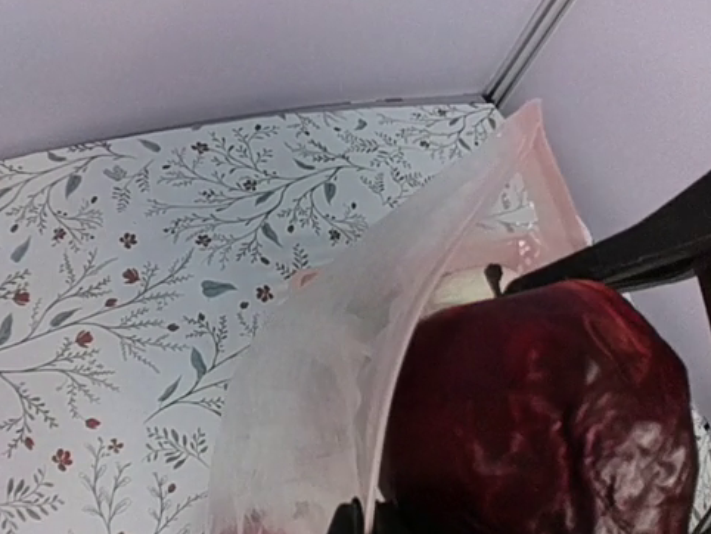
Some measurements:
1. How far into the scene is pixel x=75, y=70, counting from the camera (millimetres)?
Roughly 423 mm from the viewpoint.
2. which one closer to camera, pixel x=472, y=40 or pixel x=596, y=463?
Pixel x=596, y=463 is the nearer one.
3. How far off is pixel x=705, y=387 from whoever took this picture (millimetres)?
615 mm or so.
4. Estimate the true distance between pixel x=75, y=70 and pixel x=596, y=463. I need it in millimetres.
527 mm or so.
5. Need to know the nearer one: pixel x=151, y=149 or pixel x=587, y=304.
Pixel x=587, y=304 is the nearer one.
